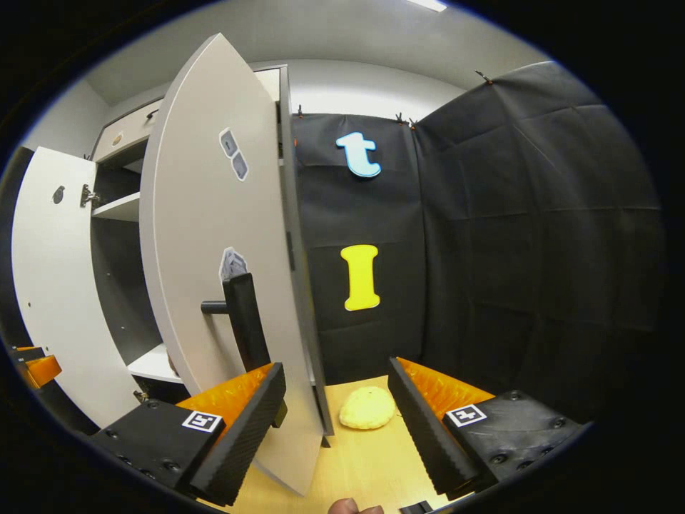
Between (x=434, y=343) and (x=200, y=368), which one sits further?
(x=434, y=343)

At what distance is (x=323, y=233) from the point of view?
0.96 meters

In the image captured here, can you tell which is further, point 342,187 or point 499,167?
point 342,187

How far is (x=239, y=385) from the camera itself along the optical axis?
0.10 meters

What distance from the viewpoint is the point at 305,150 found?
0.95 m

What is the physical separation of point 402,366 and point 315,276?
83.6cm

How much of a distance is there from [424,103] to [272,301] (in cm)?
165.9

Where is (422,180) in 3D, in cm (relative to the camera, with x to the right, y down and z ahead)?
(41.1, -44.4, 106.4)

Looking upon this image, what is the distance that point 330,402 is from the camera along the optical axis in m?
0.70

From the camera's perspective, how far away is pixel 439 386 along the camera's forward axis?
92 mm

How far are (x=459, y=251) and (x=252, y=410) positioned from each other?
0.97 m

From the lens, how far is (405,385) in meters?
0.10

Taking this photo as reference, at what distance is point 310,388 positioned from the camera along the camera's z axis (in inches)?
13.89

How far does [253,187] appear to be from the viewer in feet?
0.81

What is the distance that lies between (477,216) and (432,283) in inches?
16.89

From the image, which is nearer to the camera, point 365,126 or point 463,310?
point 463,310

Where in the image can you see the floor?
(362, 464)

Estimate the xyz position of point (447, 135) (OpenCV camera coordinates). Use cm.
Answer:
(48.8, -62.8, 83.5)

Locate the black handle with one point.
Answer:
(242, 318)
